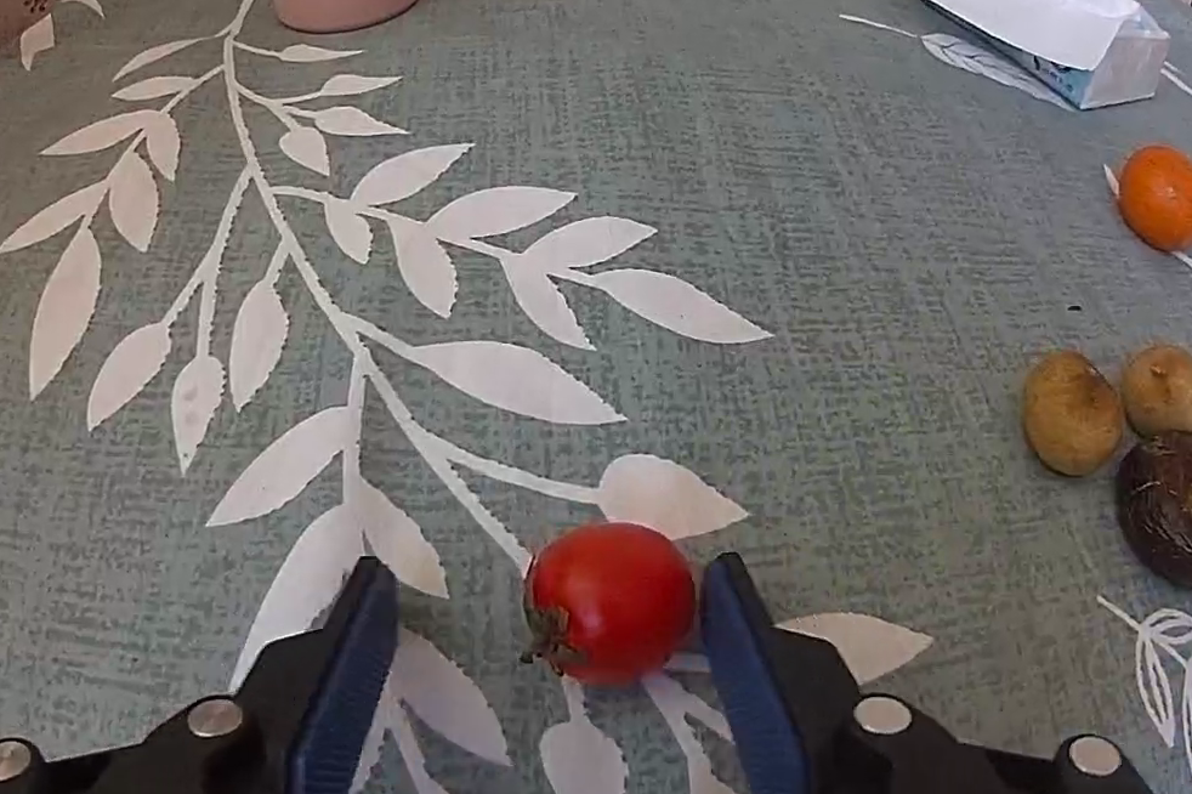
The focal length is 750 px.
If the robot picked up the lone orange at 1164,197, it would carry it to the small red fruit at 612,603 by moving it to the left in the frame.
The photo shows the dark round fruit at 1182,510, relative to the small red fruit at 612,603, on the right.
The vertical direction in the picture that takes the lone orange at 1164,197 to the dark round fruit at 1182,510 is down.
the depth move for the lone orange at 1164,197 to reach the dark round fruit at 1182,510, relative to the camera, is closer
Pushing the lone orange at 1164,197 to the small red fruit at 612,603 moves it, in depth from the camera, closer
Sliding the lone orange at 1164,197 over to the small red fruit at 612,603 would move it in the image in this vertical direction: down.
